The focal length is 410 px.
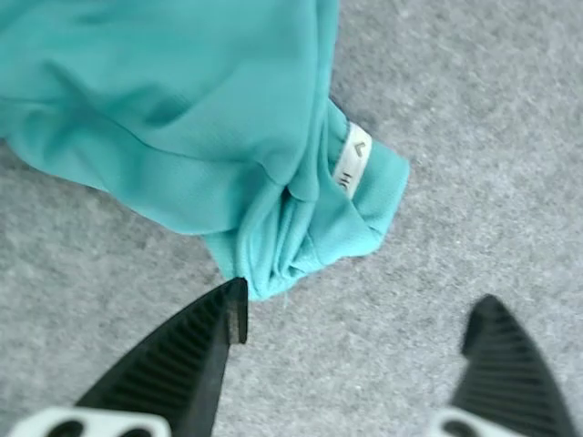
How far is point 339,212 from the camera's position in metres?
0.164

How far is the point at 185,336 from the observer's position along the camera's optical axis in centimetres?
9.9

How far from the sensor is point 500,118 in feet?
0.629

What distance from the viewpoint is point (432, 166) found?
0.620 ft

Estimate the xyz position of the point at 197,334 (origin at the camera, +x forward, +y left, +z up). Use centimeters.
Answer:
(10.1, 2.2, -2.9)

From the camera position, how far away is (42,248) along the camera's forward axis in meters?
0.168

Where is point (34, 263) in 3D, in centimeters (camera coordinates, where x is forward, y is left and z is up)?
(16.8, 10.2, -2.0)

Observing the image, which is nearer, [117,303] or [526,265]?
[117,303]

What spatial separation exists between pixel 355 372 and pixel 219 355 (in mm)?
113

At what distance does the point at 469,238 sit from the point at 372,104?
0.079m

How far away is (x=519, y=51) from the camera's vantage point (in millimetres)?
189

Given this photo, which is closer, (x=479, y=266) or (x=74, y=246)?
(x=74, y=246)

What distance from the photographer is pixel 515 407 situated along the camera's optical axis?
7.7 centimetres

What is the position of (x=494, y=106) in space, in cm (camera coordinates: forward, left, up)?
(19.0, -9.5, 4.9)

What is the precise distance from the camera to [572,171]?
7.93 inches

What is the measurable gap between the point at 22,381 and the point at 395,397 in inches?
6.64

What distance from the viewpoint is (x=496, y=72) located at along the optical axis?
0.188 m

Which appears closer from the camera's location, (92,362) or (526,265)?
(92,362)

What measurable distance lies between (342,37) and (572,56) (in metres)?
0.113

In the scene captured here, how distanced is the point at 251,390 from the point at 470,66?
0.580ft
